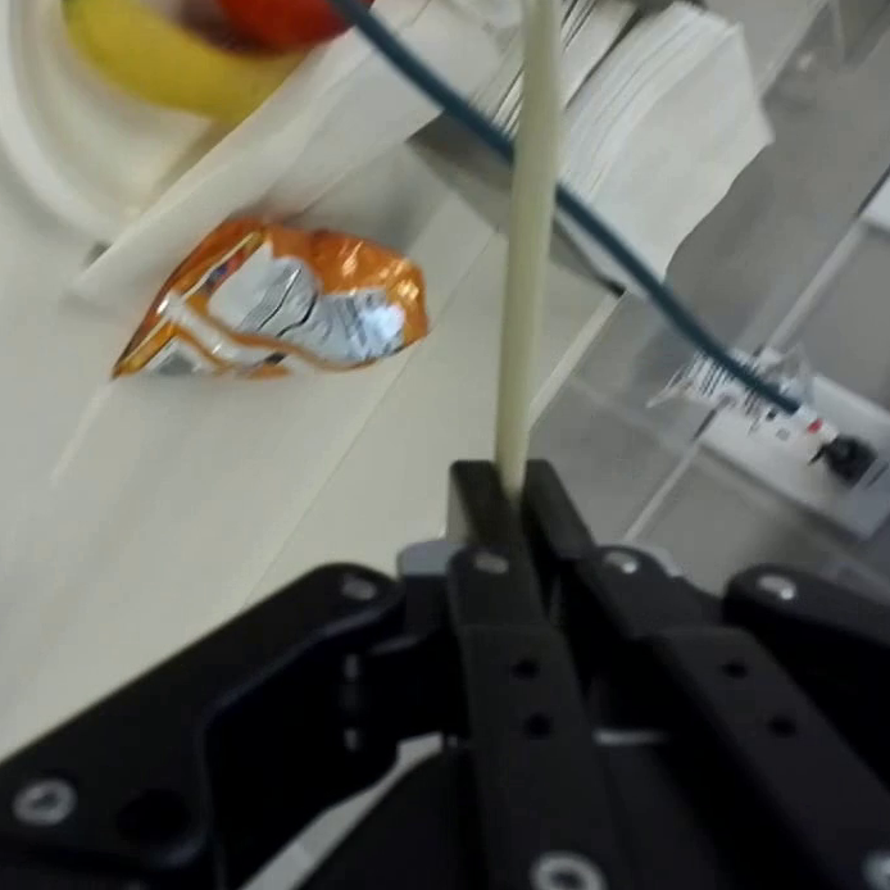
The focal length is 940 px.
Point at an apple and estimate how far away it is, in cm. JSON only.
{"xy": [276, 9], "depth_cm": 38.3}
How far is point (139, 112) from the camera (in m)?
0.427
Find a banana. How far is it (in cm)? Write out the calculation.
Position in the image: (185, 73)
Endpoints: (63, 13), (270, 94)
Size in pixels = sqrt((270 - 63)^2 + (94 - 13)^2) = 222 px
Real size ≈ 9.7 cm
Distance from the camera = focal length * real size / size in pixels = 940 * 9.7 / 222 = 41.1 cm
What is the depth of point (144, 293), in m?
0.472
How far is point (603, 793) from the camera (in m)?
0.076
